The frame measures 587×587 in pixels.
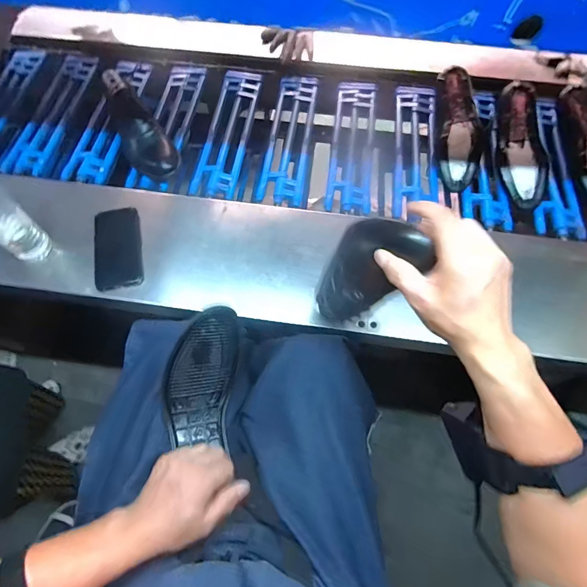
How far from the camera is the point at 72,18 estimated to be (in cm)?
117.2

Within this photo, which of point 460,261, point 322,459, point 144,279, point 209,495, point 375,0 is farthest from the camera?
point 144,279

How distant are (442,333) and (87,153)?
33.49 inches

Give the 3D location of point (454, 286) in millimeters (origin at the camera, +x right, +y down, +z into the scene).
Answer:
(130, -6, 302)

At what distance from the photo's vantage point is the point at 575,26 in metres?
0.364

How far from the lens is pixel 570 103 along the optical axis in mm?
831

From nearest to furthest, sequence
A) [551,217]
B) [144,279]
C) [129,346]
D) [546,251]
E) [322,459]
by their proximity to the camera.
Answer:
[322,459] < [129,346] < [144,279] < [546,251] < [551,217]

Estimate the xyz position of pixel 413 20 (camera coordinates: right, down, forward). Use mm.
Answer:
(121, -278, 367)

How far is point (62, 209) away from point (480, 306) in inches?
29.86

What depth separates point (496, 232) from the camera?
0.759 meters

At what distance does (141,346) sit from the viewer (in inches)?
21.59

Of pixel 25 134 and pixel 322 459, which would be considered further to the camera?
pixel 25 134

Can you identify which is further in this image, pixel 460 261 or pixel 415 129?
pixel 415 129

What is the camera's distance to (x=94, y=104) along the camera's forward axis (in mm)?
861

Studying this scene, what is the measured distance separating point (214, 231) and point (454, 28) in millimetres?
470

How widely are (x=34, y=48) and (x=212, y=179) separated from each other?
2.402ft

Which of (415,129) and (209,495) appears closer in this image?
(209,495)

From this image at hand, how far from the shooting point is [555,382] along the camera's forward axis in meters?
0.881

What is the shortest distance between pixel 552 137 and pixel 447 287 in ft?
2.862

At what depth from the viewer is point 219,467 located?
42.5 centimetres

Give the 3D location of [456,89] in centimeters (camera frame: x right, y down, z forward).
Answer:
(35.4, -44.6, 79.8)

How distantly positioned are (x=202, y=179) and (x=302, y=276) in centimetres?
35.4

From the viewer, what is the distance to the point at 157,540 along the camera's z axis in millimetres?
378
